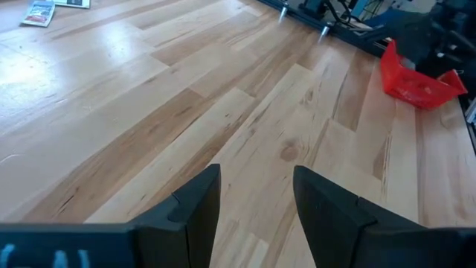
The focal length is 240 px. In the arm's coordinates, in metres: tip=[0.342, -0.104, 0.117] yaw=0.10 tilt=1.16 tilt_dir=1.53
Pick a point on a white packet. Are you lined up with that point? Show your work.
White packet: at (39, 16)
Spot straight below the gripper: (208, 260)
Error right in the picture ≈ -0.274 m
Error up in the picture ≈ 0.295 m
Picture right, in the arm's axes = (cos(yaw), sin(yaw)) = (cos(0.10), sin(0.10)) = (0.995, 0.100)
Picture up, in the arm's axes = (-sin(yaw), cos(yaw)) = (-0.100, 0.995)
Move = error right × picture right + error up × picture up = -0.274 × (0.995, 0.100) + 0.295 × (-0.100, 0.995) = (-0.302, 0.266) m
Target = tip + move = (0.342, -0.104) + (-0.302, 0.266) = (0.040, 0.162) m
Distance to move = √((-0.302)² + 0.266²) = 0.402 m
Lined up (within 0.02 m)? 0.402 ≥ 0.02, so no
